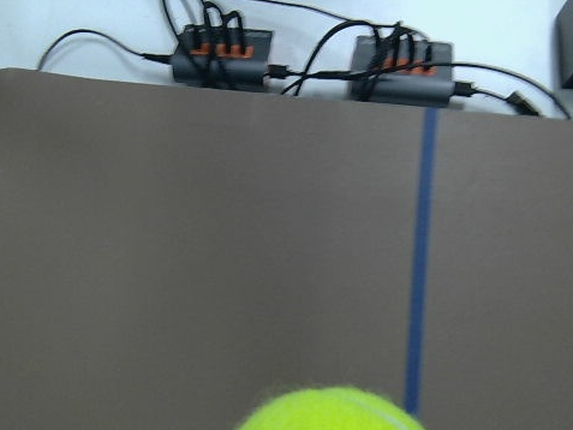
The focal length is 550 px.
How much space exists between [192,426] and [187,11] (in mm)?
412

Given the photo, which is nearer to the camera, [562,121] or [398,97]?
[562,121]

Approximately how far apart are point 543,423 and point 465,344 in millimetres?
71

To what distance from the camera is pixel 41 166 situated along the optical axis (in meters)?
0.445

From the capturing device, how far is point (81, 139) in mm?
447

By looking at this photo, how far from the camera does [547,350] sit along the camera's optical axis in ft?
1.250

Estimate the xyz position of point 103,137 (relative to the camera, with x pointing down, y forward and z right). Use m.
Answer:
(-0.062, 0.446, -0.147)

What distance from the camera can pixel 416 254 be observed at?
405mm

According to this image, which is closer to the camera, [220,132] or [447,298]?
[447,298]

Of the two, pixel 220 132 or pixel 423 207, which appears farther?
pixel 220 132

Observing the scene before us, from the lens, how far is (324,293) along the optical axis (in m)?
0.403

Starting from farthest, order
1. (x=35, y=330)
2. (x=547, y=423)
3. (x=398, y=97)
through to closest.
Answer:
(x=398, y=97) → (x=35, y=330) → (x=547, y=423)

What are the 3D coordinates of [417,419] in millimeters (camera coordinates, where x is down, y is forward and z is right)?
(141, 378, 90)

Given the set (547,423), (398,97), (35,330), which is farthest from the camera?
(398,97)

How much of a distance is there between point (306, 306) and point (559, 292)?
0.178 meters

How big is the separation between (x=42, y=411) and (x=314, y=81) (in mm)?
371

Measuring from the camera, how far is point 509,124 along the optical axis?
1.385 feet

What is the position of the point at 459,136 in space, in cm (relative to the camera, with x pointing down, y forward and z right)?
(-6.0, 42.3, 13.2)

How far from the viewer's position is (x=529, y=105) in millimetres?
519

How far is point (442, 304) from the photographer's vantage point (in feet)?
1.294

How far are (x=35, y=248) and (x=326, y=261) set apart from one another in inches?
8.89

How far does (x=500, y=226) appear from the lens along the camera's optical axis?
40.4 cm

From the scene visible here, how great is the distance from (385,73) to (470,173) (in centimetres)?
14.8
